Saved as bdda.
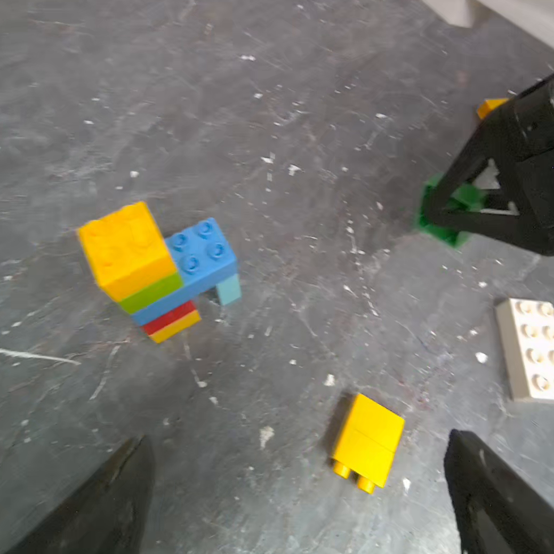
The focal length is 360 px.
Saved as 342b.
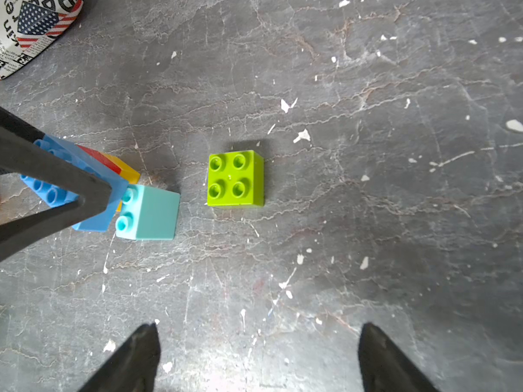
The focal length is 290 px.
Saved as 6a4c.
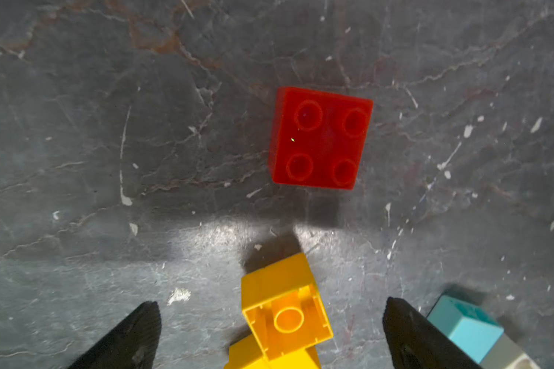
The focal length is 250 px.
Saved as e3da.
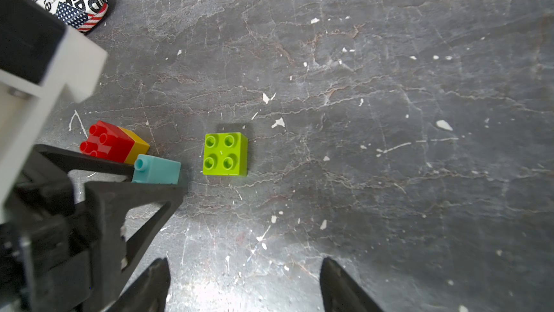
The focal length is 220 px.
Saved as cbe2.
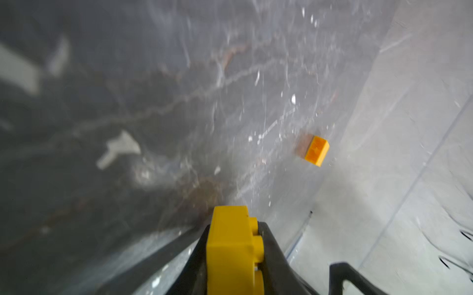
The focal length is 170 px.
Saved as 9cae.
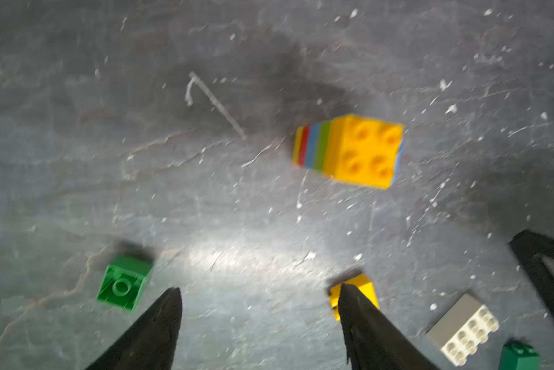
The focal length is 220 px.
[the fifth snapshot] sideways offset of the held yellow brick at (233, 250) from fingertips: Left: 0.1 cm.
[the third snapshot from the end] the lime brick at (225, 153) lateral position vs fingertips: Left: 1.8 cm.
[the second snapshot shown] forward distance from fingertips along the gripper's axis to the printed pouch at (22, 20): 24.2 cm.
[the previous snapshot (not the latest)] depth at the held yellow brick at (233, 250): 6.3 cm.
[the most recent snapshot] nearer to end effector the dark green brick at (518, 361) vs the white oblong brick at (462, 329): The white oblong brick.
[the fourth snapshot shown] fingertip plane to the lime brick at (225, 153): 8.6 cm.
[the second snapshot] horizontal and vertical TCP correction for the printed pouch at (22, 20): Left: 23.0 cm, then up: 8.6 cm.
